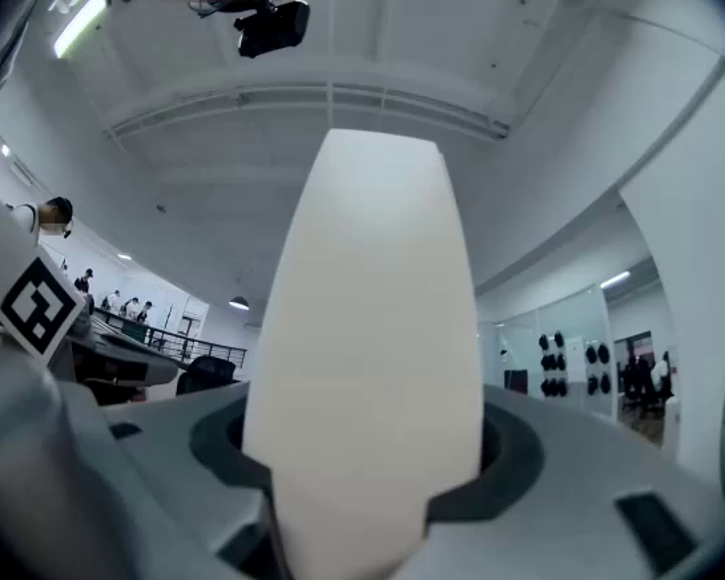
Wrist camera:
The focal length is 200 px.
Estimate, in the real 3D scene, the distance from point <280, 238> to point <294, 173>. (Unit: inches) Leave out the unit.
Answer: 71.5
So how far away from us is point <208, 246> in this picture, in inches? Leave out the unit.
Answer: 175.8
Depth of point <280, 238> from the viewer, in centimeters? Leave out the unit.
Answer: 405.8
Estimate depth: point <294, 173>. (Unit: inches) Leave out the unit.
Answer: 99.3
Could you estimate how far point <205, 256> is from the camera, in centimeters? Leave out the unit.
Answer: 457.4
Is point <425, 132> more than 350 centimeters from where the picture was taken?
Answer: No.
